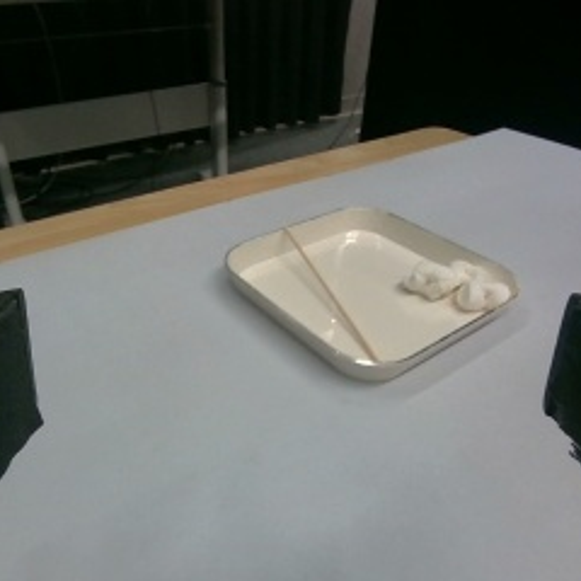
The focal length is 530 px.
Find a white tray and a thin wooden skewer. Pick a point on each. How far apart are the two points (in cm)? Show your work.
White tray: at (361, 245), depth ≈ 40.6 cm
Thin wooden skewer: at (354, 332), depth ≈ 31.9 cm
Gap across the image ≈ 6.5 cm
Depth gap = 40.6 − 31.9 = 8.7 cm
Distance = √(gap across the image² + depth gap²) = √(6.5² + 8.7²) = 10.9 cm
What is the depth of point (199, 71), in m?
2.170
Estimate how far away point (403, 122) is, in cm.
141.8
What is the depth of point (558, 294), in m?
0.354
